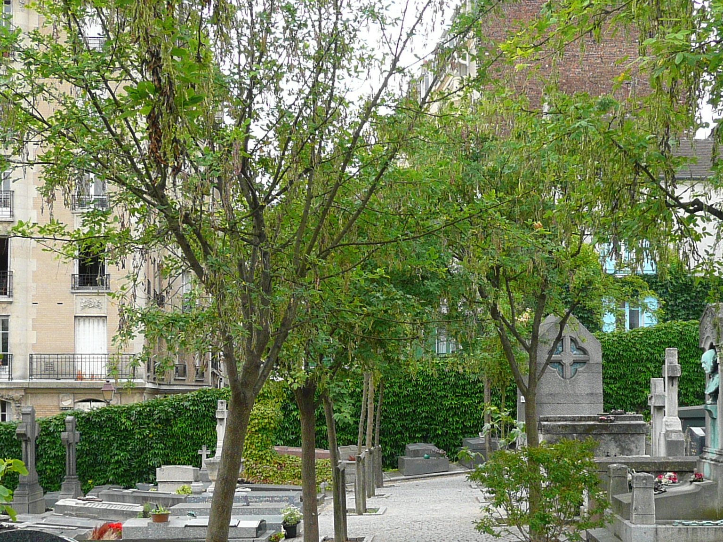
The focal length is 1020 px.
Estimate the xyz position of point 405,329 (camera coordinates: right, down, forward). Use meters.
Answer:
(0.59, 0.80, 13.76)

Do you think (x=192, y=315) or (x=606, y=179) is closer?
(x=606, y=179)

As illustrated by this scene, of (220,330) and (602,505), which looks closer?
(220,330)

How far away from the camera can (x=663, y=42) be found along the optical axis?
479cm

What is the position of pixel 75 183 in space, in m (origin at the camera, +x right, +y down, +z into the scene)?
(-2.23, -0.67, 8.15)

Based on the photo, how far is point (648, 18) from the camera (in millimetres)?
5308

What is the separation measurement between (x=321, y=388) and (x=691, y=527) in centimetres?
599

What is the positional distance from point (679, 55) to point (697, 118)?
1.03m

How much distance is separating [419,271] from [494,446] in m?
21.4

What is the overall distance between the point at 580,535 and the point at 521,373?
5696mm

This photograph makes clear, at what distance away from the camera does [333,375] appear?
1568 centimetres

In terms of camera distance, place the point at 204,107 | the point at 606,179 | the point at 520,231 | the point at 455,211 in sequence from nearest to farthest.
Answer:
1. the point at 606,179
2. the point at 204,107
3. the point at 455,211
4. the point at 520,231

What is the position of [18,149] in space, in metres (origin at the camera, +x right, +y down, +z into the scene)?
(-2.62, -0.91, 8.03)

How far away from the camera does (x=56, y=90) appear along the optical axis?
8715 millimetres

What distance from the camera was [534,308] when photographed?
1711 cm

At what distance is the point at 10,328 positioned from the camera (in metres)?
39.0

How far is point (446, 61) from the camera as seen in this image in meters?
8.72

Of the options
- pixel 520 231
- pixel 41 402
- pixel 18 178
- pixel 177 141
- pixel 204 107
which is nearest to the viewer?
pixel 177 141

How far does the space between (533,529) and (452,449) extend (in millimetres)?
24128

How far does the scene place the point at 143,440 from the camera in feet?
109

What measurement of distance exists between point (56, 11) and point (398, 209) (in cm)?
371

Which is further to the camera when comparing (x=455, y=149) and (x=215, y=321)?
(x=455, y=149)

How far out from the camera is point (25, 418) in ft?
90.3
